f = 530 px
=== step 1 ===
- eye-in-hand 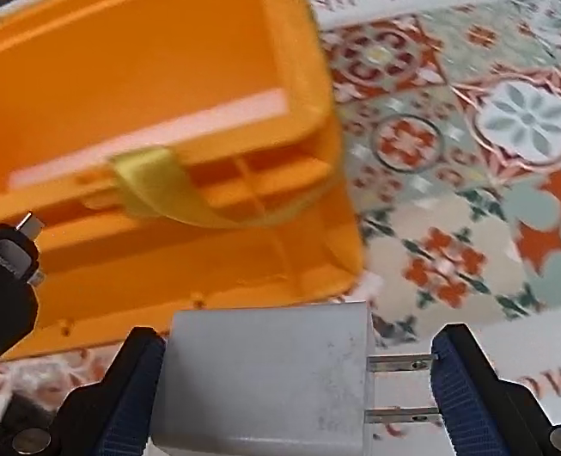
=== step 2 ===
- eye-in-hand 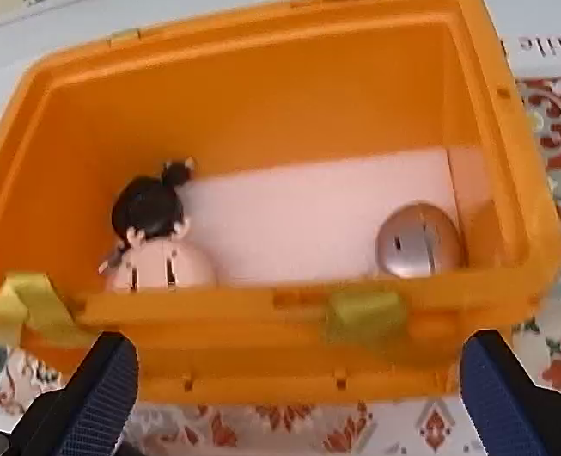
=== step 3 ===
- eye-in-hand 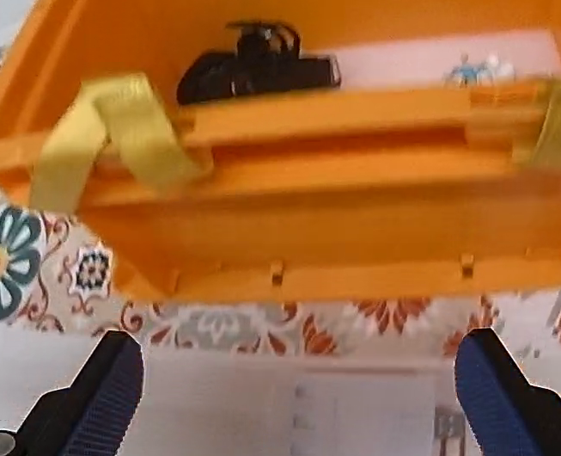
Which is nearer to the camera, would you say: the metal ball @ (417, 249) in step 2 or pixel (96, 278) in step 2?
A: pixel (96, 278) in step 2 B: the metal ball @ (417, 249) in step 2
B
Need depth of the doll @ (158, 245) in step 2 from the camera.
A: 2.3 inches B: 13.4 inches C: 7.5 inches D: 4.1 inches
B
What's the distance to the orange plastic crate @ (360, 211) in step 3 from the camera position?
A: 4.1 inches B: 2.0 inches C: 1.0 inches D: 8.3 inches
D
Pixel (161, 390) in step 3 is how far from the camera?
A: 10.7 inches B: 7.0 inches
A
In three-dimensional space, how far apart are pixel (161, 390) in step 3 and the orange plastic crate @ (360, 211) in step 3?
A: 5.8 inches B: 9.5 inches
A
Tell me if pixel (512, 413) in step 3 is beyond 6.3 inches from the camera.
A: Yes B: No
B
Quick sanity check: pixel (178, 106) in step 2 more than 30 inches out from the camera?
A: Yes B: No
B
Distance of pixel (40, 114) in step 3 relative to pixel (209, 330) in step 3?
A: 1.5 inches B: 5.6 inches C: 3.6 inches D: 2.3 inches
B
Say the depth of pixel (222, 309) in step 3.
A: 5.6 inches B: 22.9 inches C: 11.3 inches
C
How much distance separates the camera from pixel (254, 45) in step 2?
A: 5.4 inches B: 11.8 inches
B
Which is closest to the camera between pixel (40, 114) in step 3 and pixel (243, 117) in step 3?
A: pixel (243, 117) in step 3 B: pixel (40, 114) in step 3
A
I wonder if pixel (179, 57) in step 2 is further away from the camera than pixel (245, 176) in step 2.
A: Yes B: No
B
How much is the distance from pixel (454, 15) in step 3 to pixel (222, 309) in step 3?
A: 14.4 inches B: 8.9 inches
B
